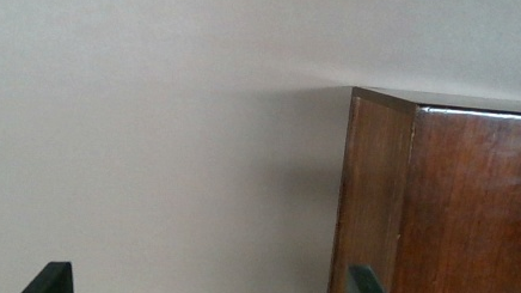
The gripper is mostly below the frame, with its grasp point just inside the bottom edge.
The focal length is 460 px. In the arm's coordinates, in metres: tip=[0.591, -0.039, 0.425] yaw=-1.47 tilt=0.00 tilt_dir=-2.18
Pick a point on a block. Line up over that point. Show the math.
Block: pixel (477, 207)
Spot straight below the gripper: (230, 132)
Error right in the image ≈ 0.212 m
Error up in the image ≈ -0.041 m
Image right, in the arm's axes = (cos(yaw), sin(yaw)) = (cos(-1.47), sin(-1.47)) = (0.101, -0.995)
Image up, in the arm's axes = (-sin(yaw), cos(yaw)) = (0.995, 0.101)
Move = error right · image right + error up · image up = 0.212 · (0.101, -0.995) + (-0.041) · (0.995, 0.101) = (-0.019, -0.215) m
Target = tip + move = (0.591, -0.039) + (-0.019, -0.215) = (0.572, -0.254) m
Length of the move = √((-0.019)² + (-0.215)²) = 0.216 m
Lined up already (within 0.02 m)? 0.216 ≥ 0.02, so no
